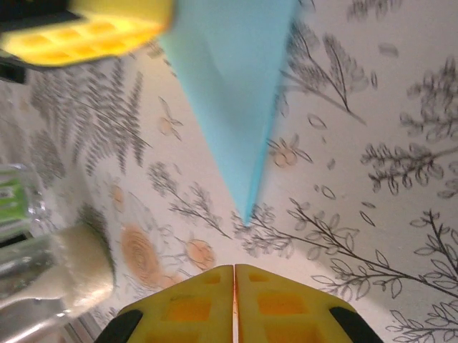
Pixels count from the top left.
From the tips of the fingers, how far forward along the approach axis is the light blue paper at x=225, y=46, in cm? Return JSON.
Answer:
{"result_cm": 4.7}
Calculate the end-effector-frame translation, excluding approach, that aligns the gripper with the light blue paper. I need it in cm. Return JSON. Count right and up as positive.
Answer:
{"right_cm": -0.3, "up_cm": 7.0}
